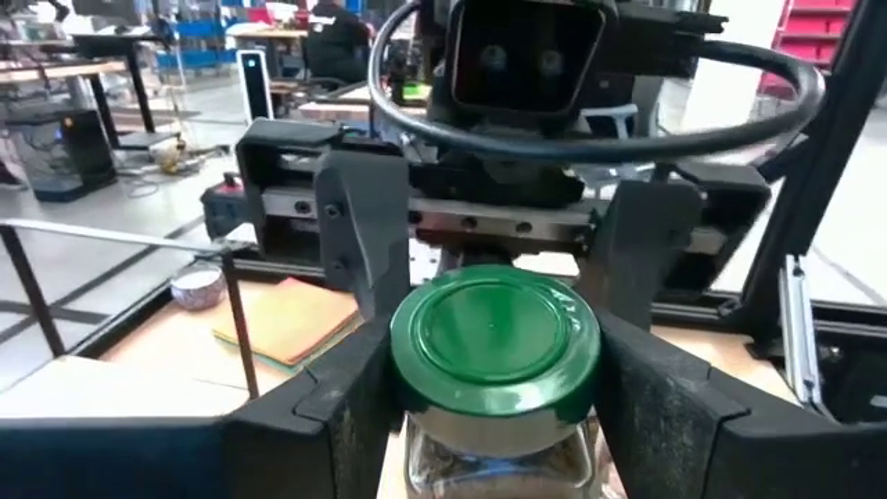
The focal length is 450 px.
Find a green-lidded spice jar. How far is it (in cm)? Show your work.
Position in the image: (494, 327)
Endpoints: (399, 381), (593, 381)
Size in pixels = 593 - 399 = 194 px
Physical size ≈ 3.6 cm
Distance from the camera = focal length × physical size / size in pixels = 450 × 3.6 / 194 = 8.4 cm
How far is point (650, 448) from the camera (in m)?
0.076
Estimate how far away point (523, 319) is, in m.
0.092
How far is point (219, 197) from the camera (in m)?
2.013
